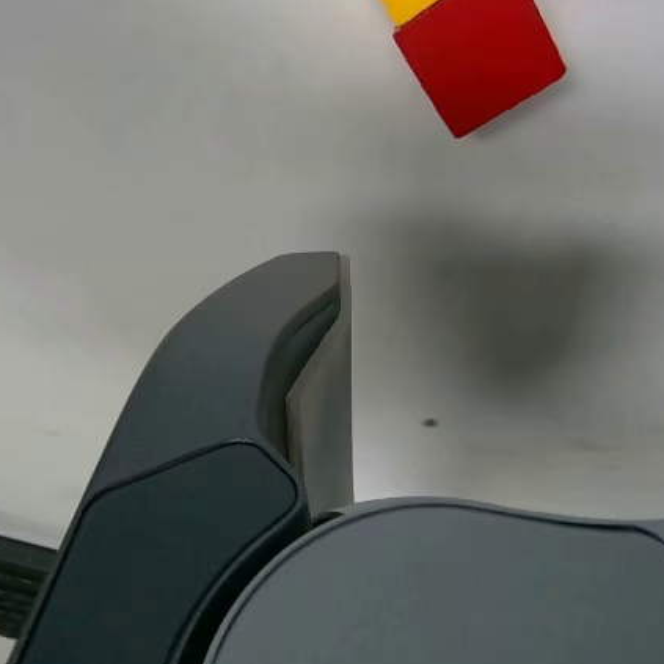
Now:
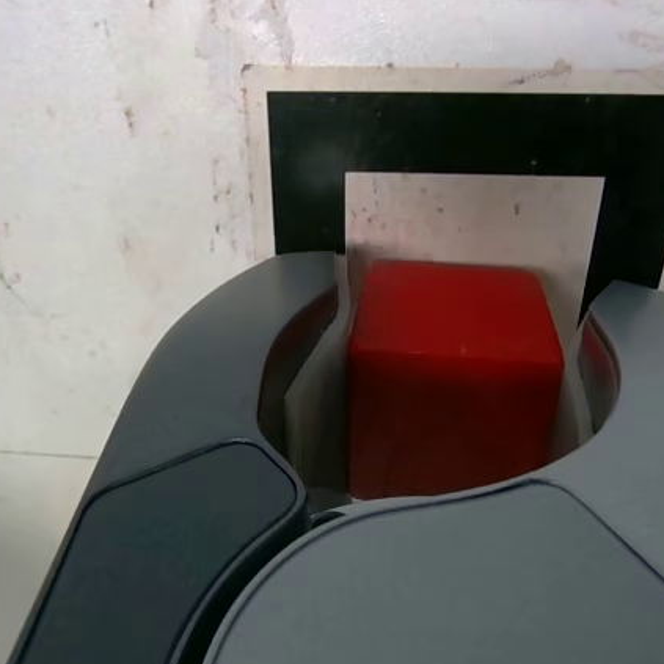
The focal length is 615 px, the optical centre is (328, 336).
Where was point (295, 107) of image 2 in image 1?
out of view
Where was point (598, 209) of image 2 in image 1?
out of view
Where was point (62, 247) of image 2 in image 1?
out of view
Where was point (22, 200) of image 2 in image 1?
out of view
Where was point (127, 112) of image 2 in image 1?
out of view
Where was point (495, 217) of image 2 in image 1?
out of view
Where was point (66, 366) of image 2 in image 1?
out of view
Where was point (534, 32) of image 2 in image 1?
out of view
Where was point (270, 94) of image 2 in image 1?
out of view
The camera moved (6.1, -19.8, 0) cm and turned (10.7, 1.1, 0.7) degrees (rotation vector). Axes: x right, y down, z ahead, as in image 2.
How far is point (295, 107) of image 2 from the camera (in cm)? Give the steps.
Match in image 1: out of view, so can't triangulate
Depth by eye ≈ 14.0 cm
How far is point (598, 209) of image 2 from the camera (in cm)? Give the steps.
Match in image 1: out of view, so can't triangulate
Depth by eye ≈ 14.4 cm
